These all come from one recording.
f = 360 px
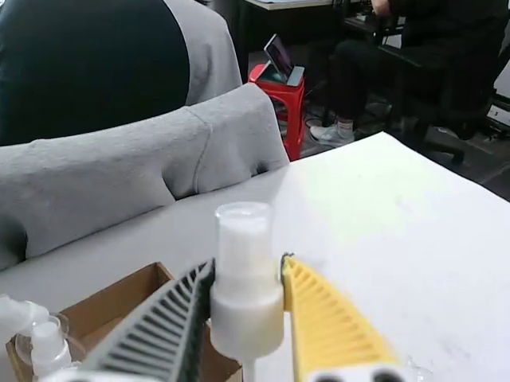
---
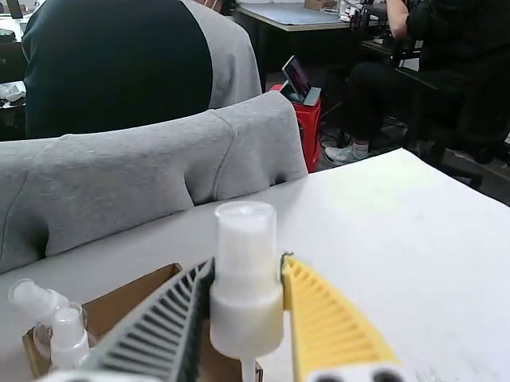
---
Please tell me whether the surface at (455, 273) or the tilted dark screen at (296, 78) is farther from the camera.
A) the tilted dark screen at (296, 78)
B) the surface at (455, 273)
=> A) the tilted dark screen at (296, 78)
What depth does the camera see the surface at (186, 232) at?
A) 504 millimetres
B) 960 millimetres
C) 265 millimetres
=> A) 504 millimetres
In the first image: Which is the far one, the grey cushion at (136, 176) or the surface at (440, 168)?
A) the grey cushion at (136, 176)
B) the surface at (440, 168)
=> B) the surface at (440, 168)
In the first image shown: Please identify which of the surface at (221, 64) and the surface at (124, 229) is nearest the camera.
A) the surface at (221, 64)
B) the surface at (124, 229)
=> B) the surface at (124, 229)
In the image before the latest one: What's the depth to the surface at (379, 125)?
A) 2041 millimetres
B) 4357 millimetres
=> A) 2041 millimetres
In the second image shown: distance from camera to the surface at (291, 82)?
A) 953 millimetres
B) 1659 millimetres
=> B) 1659 millimetres
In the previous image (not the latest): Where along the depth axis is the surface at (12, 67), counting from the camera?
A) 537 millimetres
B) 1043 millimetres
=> A) 537 millimetres
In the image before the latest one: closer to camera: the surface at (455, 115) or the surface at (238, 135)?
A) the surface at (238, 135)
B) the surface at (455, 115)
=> A) the surface at (238, 135)
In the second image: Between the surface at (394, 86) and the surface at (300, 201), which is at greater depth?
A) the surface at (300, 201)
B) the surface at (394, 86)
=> B) the surface at (394, 86)
